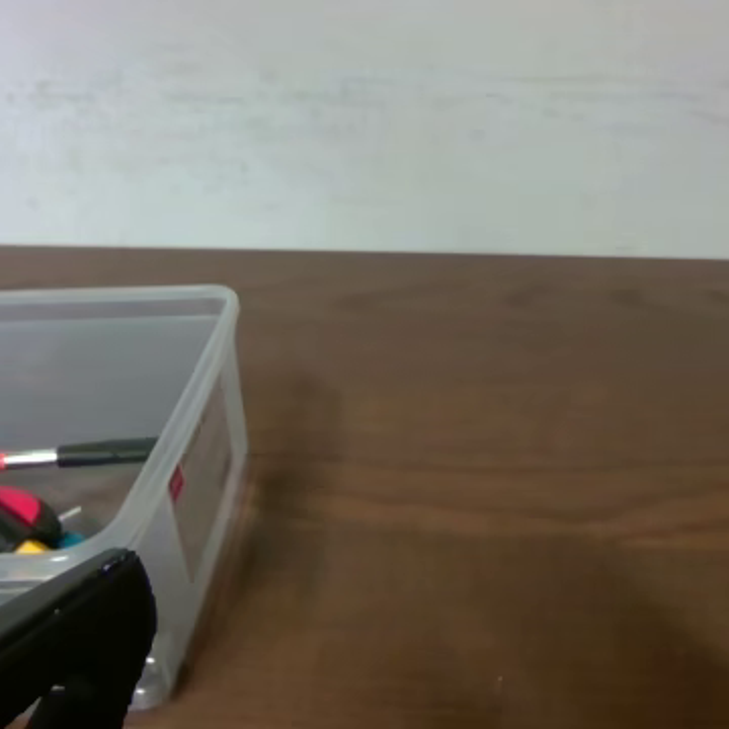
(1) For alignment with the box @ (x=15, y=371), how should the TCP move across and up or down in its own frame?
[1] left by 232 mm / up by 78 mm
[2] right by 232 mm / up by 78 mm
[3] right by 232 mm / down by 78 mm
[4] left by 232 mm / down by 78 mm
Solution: 4
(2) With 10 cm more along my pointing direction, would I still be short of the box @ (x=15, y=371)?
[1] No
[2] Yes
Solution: 2
